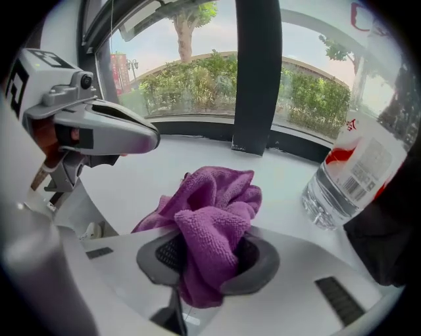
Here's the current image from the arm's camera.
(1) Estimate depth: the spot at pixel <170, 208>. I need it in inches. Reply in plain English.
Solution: The camera is separated from the spot at pixel <170, 208> by 3.4 inches.
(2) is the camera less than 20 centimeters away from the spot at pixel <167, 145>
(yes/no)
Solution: No.
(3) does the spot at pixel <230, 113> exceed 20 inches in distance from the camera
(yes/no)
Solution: No.
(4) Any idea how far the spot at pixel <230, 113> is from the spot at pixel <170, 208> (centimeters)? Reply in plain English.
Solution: The distance separating the spot at pixel <230, 113> and the spot at pixel <170, 208> is roughly 31.9 centimeters.
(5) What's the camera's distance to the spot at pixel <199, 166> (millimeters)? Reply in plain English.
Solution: The camera sees the spot at pixel <199, 166> at a depth of 199 millimeters.
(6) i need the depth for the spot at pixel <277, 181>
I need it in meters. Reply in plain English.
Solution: The spot at pixel <277, 181> has a depth from the camera of 0.159 meters.
